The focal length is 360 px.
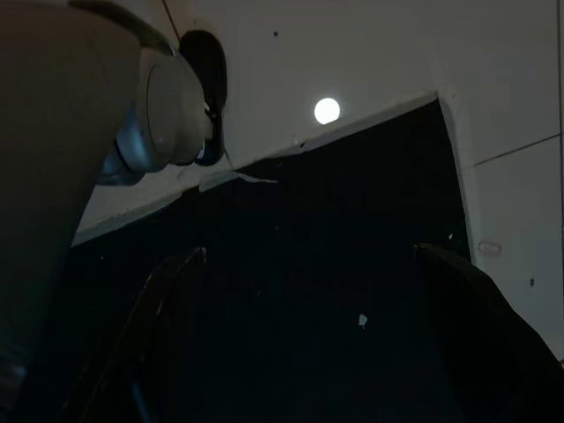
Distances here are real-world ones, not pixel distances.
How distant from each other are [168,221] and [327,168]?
27.0 centimetres

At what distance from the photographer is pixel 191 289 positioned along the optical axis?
0.09 m

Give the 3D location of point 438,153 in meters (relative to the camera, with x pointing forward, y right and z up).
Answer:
(0.573, 0.250, 0.086)

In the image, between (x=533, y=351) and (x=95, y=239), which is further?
(x=95, y=239)

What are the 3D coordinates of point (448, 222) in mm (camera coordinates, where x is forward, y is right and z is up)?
(587, 272, -25)

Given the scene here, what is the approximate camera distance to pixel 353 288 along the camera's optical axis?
59.4 cm

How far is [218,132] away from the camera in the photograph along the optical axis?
54.9cm

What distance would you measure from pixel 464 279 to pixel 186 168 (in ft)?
1.75

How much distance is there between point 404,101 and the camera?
55.9 centimetres

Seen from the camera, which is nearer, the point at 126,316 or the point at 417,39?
the point at 126,316

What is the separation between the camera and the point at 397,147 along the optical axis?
22.40 inches

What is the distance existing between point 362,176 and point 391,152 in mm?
60

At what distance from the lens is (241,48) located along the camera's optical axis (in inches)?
21.20

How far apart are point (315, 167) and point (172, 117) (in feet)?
1.15

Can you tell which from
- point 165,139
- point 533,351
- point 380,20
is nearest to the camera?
point 533,351

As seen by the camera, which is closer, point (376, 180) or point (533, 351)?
point (533, 351)

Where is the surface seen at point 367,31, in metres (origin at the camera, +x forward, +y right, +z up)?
(0.538, 0.128, 0.265)

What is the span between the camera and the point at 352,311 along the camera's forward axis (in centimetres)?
59.8

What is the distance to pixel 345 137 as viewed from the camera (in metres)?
0.56

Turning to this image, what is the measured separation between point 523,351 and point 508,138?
619mm

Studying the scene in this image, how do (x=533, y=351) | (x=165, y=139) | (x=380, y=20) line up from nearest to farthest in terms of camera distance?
(x=533, y=351) < (x=165, y=139) < (x=380, y=20)

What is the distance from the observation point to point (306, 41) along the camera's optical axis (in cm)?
54.0

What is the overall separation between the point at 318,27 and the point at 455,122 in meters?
0.26
